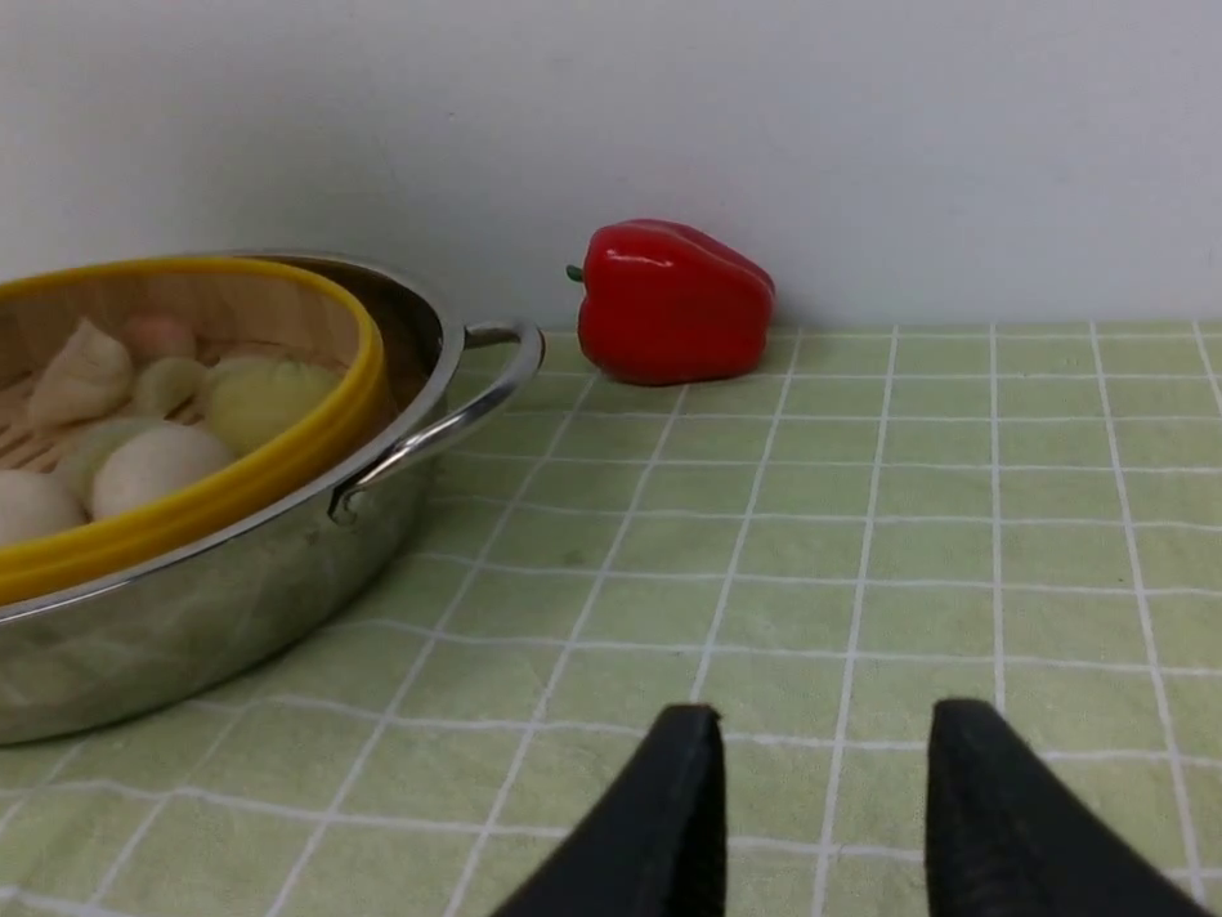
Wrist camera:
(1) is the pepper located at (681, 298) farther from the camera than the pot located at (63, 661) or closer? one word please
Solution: farther
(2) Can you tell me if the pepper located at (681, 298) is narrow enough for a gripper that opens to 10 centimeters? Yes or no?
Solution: Yes.
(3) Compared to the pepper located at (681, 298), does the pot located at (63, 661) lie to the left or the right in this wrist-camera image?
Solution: left
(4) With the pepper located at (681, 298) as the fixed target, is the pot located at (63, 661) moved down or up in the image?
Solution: up
